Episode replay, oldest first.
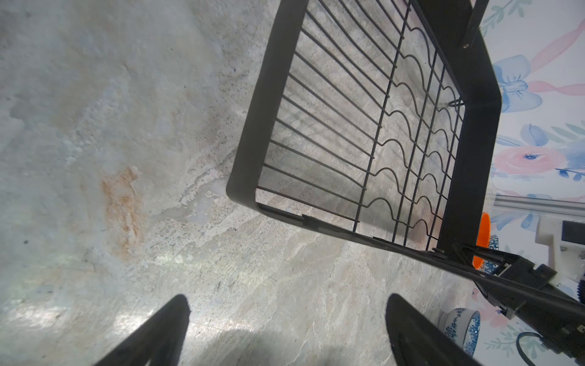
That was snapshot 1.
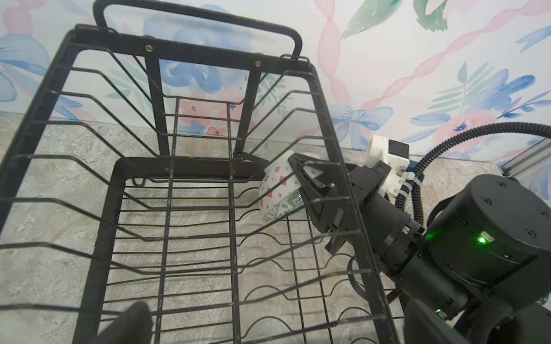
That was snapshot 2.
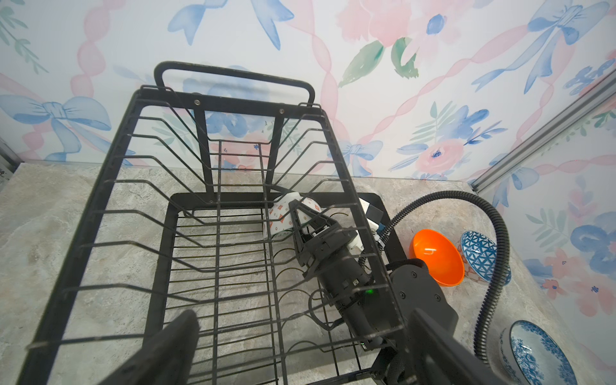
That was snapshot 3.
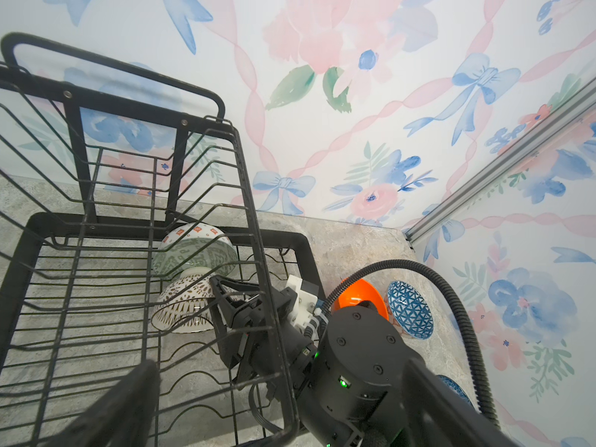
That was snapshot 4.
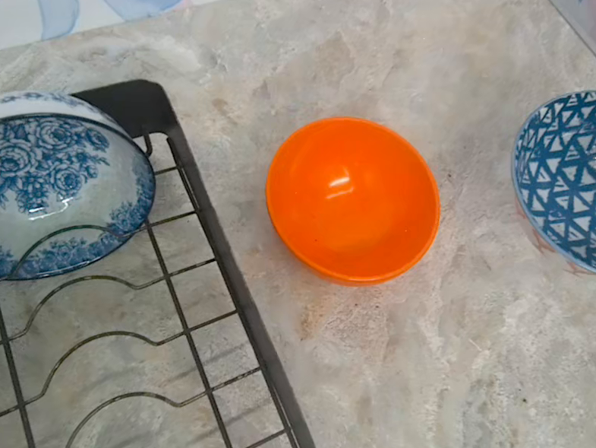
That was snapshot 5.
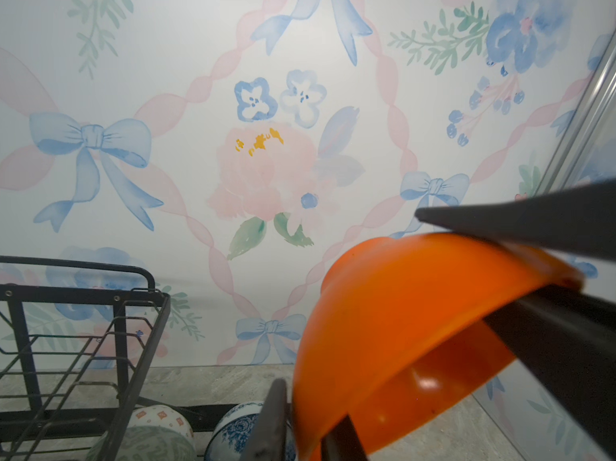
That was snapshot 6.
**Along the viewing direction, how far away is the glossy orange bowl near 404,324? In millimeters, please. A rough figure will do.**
62 mm

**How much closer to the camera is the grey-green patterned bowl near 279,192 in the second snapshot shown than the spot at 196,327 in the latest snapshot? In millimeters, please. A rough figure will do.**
193 mm

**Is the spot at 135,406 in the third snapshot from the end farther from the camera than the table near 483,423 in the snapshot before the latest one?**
no

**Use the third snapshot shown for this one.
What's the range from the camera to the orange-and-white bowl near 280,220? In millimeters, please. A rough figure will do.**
327 mm

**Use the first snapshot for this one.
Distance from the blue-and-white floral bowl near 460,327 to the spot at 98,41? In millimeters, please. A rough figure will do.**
683 mm

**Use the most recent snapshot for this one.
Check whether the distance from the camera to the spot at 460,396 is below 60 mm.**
no

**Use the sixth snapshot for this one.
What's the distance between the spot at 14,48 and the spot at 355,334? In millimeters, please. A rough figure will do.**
496 mm

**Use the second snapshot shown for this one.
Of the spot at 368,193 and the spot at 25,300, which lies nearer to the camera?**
the spot at 368,193

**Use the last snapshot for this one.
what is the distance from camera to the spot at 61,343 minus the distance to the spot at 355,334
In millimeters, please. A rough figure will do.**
378 mm

